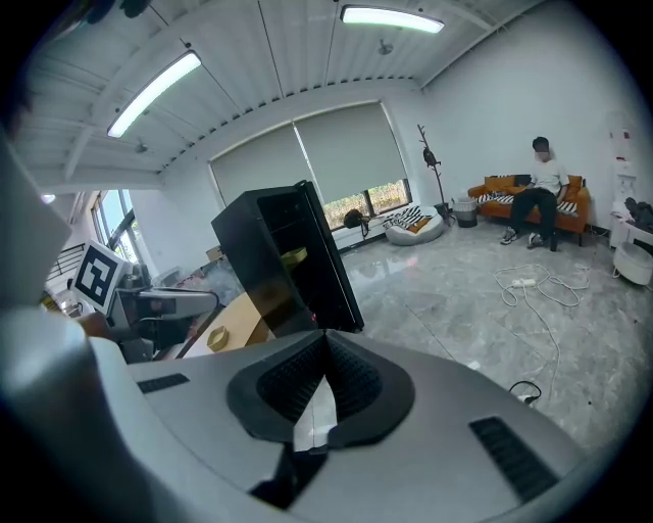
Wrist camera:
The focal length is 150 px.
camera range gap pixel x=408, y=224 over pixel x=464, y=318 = 1.36 m
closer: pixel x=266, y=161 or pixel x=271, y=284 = pixel x=271, y=284
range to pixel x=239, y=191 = 2.43 m
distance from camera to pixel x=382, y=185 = 2.65 m
